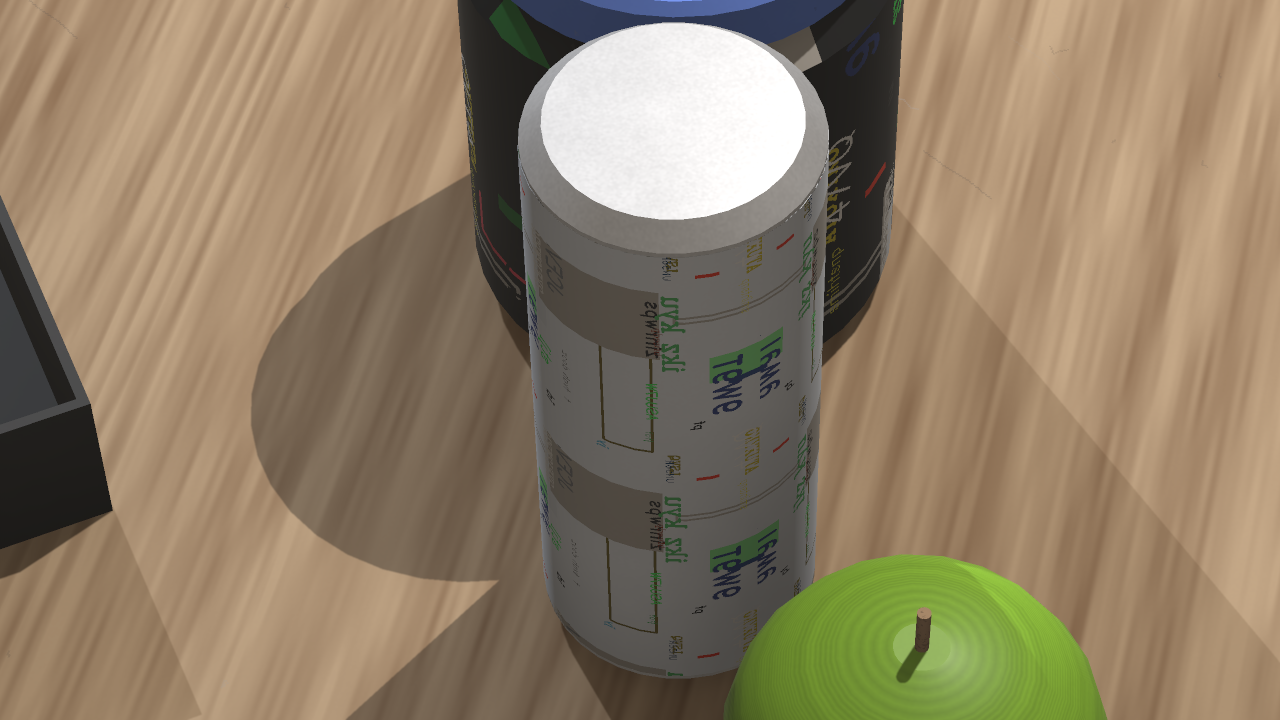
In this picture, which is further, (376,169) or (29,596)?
(376,169)

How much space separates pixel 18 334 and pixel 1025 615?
233 millimetres

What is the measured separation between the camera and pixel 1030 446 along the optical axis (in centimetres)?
76.9

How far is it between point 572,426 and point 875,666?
7.0 cm

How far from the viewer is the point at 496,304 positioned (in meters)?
0.794

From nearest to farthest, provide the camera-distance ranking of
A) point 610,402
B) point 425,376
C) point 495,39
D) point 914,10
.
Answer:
point 610,402 → point 495,39 → point 425,376 → point 914,10

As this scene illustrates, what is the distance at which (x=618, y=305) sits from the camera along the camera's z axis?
2.115 feet

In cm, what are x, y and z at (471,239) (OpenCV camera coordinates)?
(-3.6, -2.5, 80.5)

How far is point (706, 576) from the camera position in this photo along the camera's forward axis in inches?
27.73

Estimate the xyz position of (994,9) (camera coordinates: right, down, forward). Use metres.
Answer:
(0.079, -0.078, 0.845)

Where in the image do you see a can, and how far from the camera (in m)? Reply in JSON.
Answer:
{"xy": [675, 339], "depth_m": 0.649}

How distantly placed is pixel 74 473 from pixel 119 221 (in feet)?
0.264

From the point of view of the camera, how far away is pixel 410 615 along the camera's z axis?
29.33 inches

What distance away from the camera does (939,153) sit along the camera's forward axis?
0.818 meters

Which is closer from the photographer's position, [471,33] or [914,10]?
[471,33]

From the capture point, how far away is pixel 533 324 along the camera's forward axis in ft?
2.215

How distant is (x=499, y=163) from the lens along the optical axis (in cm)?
74.8

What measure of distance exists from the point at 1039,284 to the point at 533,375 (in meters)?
0.148
